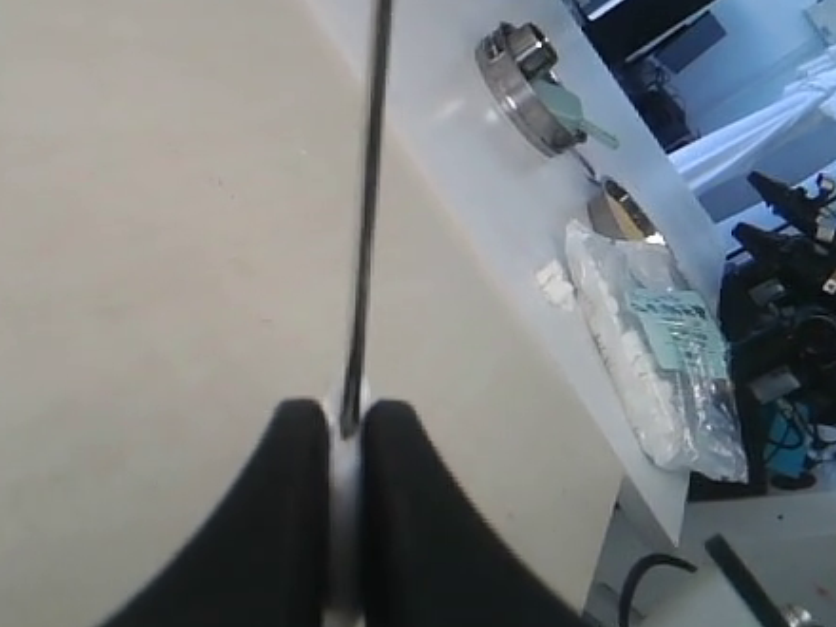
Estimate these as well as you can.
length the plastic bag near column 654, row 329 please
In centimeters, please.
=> 27.7 cm
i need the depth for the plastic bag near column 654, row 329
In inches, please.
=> 39.1 in
